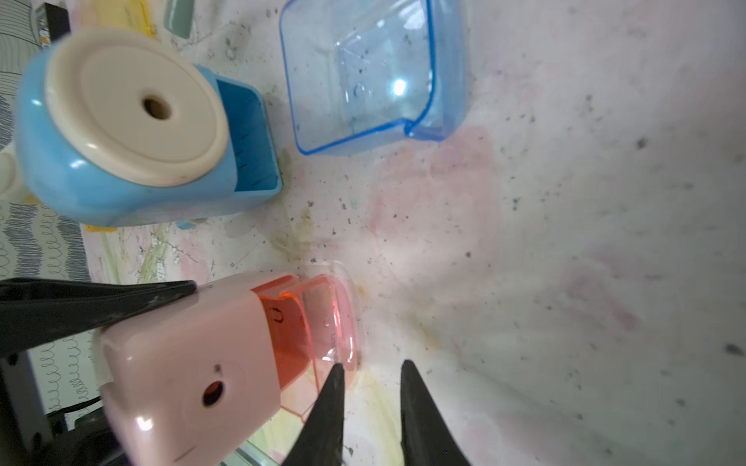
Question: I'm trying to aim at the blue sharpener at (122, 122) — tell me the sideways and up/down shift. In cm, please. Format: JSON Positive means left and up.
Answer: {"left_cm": 7.8, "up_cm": 7.9}

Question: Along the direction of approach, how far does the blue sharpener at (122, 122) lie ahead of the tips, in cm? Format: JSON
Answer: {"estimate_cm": 2.3}

